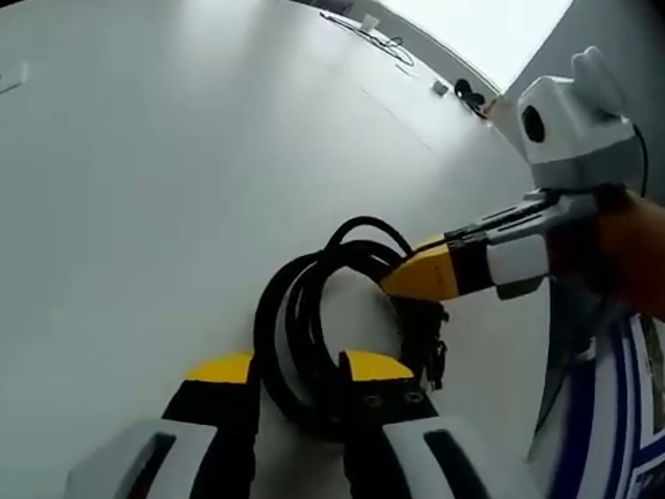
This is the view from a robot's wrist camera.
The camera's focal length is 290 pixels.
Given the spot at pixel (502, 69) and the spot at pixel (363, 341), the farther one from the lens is the spot at pixel (502, 69).
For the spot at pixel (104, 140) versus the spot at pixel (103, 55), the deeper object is the spot at pixel (103, 55).
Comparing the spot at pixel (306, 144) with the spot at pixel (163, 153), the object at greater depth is the spot at pixel (306, 144).
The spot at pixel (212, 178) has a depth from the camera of 0.17 meters.
